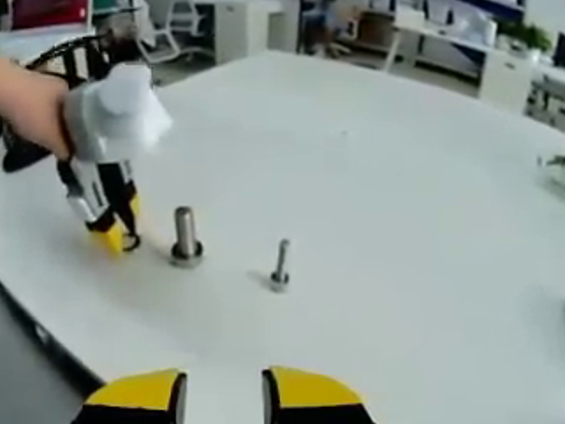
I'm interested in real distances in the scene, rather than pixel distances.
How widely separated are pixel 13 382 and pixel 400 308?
0.382 meters

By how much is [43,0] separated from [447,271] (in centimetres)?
99.0

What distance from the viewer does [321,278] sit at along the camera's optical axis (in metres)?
0.392

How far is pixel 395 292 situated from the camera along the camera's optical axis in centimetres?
38.4

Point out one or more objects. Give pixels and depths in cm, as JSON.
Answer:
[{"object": "thin bolt", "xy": [282, 264], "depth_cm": 36.4}, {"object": "table", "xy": [410, 190], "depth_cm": 55.5}, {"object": "large stud", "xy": [185, 234], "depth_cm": 37.5}]

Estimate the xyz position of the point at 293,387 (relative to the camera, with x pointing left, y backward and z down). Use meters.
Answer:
(-0.005, -0.099, 0.050)

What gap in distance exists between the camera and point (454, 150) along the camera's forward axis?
0.696 metres

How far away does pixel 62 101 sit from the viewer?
0.843 ft

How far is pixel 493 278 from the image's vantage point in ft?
1.345

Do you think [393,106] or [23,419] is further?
[393,106]

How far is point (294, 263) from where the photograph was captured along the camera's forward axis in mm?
410

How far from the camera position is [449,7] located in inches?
168.27

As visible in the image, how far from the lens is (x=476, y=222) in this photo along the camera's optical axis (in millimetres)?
504

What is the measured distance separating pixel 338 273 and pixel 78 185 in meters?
0.278

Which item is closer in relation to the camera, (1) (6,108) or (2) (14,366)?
(1) (6,108)

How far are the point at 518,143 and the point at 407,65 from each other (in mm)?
4741

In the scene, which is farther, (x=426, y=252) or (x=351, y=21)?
(x=351, y=21)

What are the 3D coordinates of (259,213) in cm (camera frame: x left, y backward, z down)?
(2.9, -47.8, 0.2)
